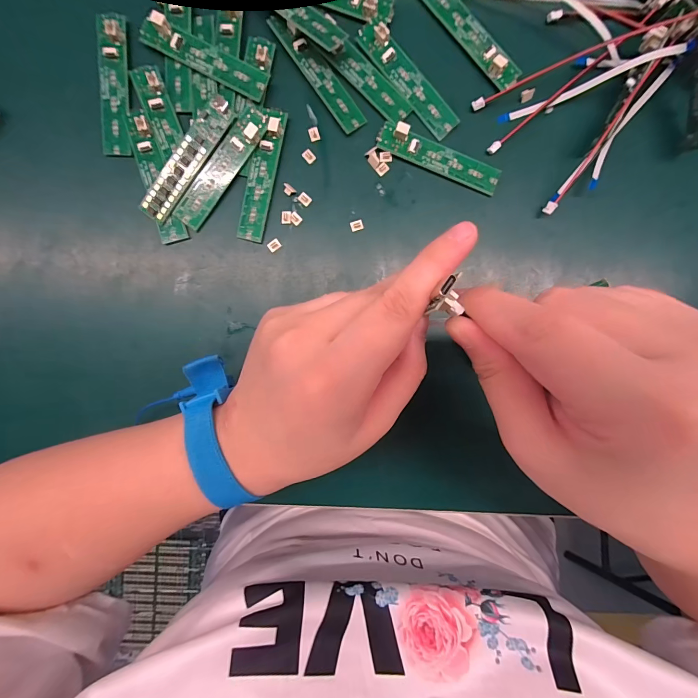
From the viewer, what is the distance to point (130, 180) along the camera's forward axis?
211 mm

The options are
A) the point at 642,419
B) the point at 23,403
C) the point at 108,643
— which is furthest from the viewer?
the point at 23,403

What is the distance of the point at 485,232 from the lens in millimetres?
224

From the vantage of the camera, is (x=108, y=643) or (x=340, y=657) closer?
(x=340, y=657)

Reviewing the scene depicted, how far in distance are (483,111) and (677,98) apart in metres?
0.128

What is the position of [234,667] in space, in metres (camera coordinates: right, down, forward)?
(-0.050, 0.140, 0.140)

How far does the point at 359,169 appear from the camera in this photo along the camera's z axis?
219mm

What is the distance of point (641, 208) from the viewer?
0.229 metres

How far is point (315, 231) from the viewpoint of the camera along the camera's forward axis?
8.66 inches

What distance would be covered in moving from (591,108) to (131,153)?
0.304 meters

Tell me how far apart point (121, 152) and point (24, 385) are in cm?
16.6

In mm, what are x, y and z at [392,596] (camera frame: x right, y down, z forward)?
(21, 122, 159)

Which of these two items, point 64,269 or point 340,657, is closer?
point 340,657

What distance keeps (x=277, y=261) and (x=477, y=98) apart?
0.169m

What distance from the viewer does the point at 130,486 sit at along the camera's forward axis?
0.628 feet

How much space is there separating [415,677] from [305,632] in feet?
0.182

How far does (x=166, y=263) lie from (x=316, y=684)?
24.3 cm

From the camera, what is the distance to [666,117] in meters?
0.225

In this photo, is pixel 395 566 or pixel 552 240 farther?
pixel 552 240

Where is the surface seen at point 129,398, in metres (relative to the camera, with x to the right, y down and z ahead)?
(-0.149, 0.034, 0.217)

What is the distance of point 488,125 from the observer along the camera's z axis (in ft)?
0.729

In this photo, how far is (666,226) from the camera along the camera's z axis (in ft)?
0.749

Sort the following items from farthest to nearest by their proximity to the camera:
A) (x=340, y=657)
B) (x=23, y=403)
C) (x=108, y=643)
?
(x=23, y=403) > (x=108, y=643) > (x=340, y=657)
